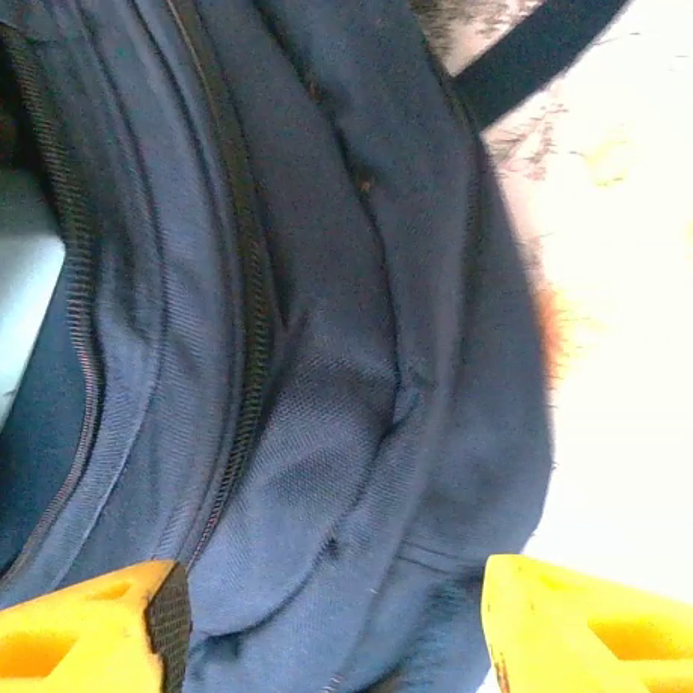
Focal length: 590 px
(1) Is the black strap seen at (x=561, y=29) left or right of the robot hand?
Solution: right
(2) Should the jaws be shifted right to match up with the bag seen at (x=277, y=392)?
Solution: no
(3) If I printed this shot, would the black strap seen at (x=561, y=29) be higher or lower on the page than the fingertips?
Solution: higher
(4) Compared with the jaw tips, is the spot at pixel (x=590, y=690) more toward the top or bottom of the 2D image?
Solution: bottom
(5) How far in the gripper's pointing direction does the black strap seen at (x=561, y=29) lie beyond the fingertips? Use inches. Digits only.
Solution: 5.6
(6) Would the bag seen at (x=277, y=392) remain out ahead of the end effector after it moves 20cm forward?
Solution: no
